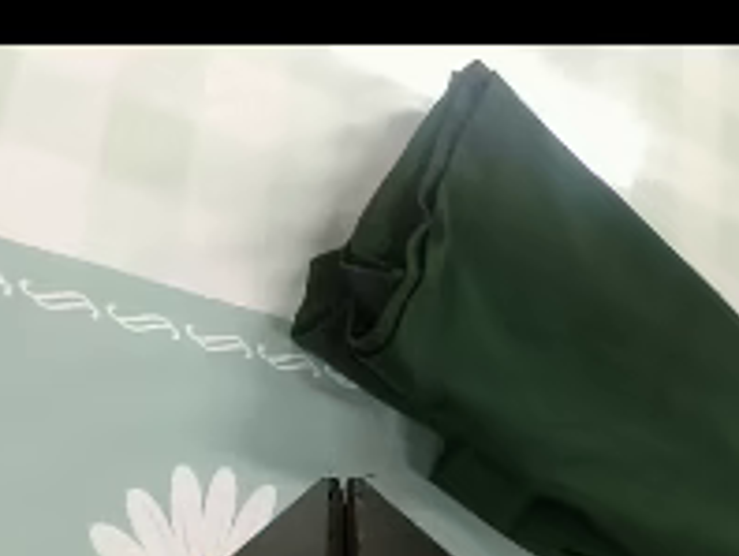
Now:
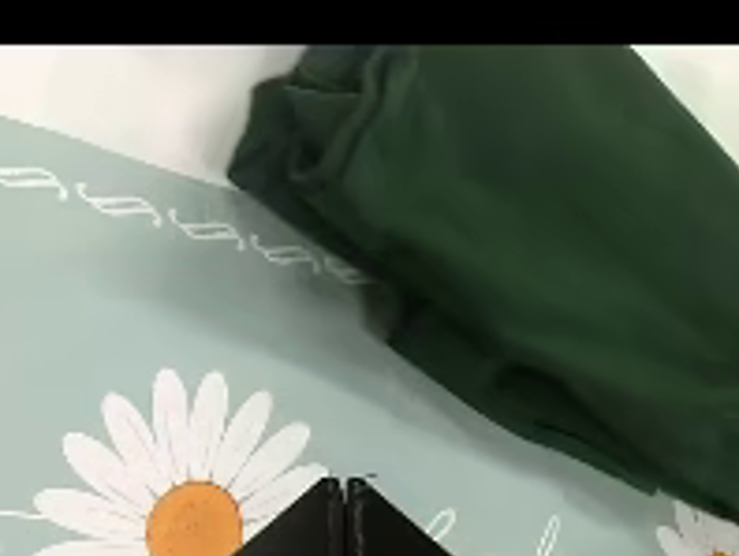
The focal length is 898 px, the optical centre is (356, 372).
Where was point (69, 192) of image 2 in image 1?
[100, 312]
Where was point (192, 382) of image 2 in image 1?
[205, 479]
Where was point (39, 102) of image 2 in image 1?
[77, 237]
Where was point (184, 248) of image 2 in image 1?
[200, 359]
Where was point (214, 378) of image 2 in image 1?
[224, 475]
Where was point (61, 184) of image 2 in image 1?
[94, 306]
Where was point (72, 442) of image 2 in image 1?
[98, 531]
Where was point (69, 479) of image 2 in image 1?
out of view
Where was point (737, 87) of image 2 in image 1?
[709, 202]
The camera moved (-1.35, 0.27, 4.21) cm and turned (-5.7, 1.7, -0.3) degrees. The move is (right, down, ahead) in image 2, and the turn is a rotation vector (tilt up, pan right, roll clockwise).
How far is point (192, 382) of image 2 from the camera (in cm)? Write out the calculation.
Match in image 1: (205, 479)
Lens distortion: small
With the camera's turn undone = (205, 479) rotated by (5.7, -1.7, 0.3) degrees = (178, 389)
Disparity in x = 178 - 192 = -14 px
Pixels from centre = 178 - 356 = -178 px
Depth = (focal length * move right - pixels from centre * move ahead) / disparity = (898 * (-1.35) - (-178) * 4.21) / (-14) = (-1212.3 - (-749.38)) / (-14) = -462.92 / (-14) = 33.1 cm
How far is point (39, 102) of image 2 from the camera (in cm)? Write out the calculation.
Match in image 1: (77, 237)
Lens distortion: small
With the camera's turn undone = (77, 237) rotated by (5.7, -1.7, 0.3) degrees = (42, 141)
Disparity in y = 141 - 102 = 39 px
Pixels from centre = 141 - 372 = -231 px
Depth = (focal length * move down - pixels from centre * move ahead) / disparity = (898 * 0.27 - (-231) * 4.21) / 39 = (242.46 - (-972.51)) / 39 = 1214.97 / 39 = 31.2 cm
